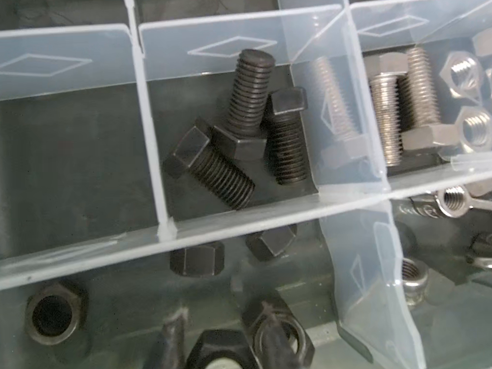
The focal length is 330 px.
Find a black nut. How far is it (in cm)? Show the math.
Pixel: (269, 242)
Edges: (250, 249), (295, 238)
Size in the image = √((295 - 250)² + (249 - 238)²) = 46 px
Actual size ≈ 1.9 cm
Depth = focal length × actual size / size in the image = 330 × 1.9 / 46 = 13.6 cm
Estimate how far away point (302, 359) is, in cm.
11.8
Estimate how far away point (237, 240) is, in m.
0.152
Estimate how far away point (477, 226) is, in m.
0.173
